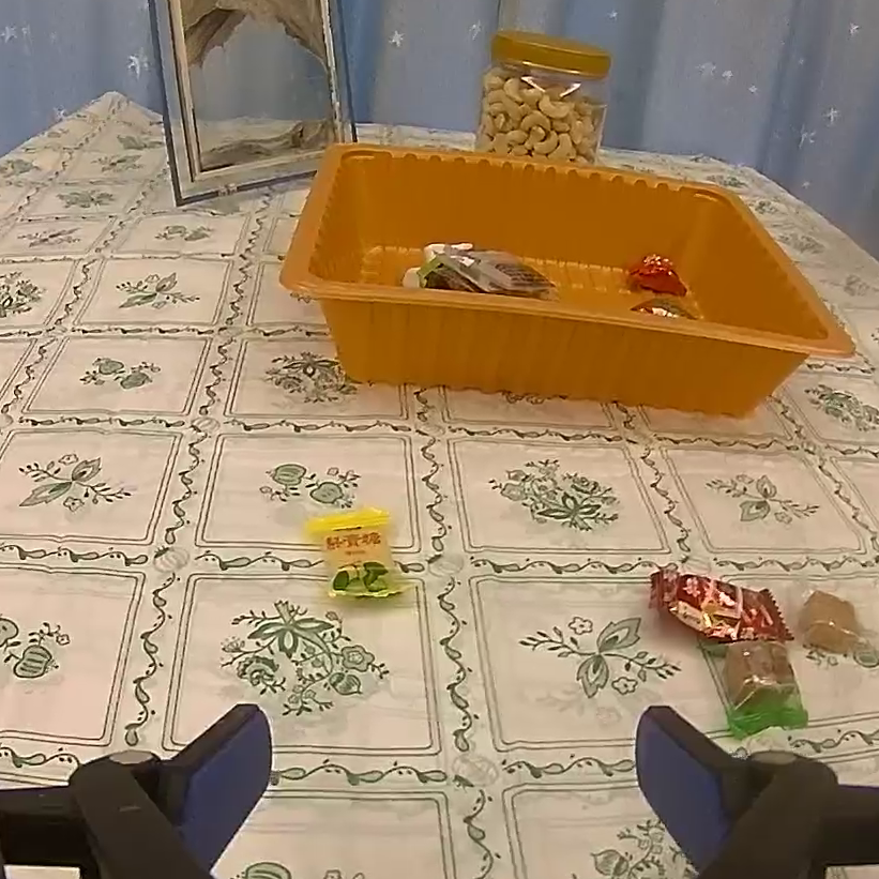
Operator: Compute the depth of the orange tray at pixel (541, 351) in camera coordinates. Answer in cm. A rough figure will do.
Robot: about 36 cm
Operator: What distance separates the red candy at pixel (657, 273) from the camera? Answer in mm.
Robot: about 482 mm
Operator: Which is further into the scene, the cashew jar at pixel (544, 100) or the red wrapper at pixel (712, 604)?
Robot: the cashew jar
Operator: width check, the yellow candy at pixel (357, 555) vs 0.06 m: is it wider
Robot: no
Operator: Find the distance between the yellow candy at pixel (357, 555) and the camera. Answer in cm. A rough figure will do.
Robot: about 28 cm
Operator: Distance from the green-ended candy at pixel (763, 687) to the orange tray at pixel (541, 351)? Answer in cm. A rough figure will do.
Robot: about 19 cm
